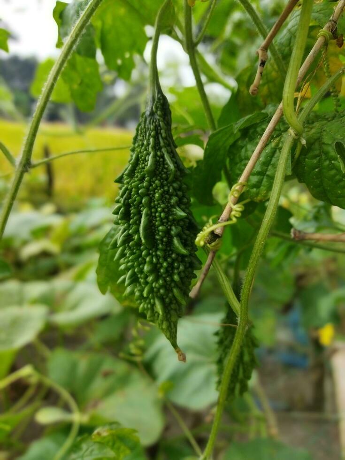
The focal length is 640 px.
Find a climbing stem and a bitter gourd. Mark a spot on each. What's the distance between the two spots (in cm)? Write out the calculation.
Climbing stem: at (255, 260), depth ≈ 28.9 cm
Bitter gourd: at (155, 223), depth ≈ 29.3 cm
Difference across the image ≈ 4.9 cm
Depth difference = 29.3 - 28.9 = 0.4 cm
Total distance = √(difference across the image² + depth difference²) = √(4.9² + 0.4²) = 4.9 cm
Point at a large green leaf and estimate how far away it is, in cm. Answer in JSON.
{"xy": [110, 391], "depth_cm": 73.0}
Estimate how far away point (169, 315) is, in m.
0.292
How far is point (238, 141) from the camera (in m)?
0.320
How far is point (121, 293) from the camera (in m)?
0.348
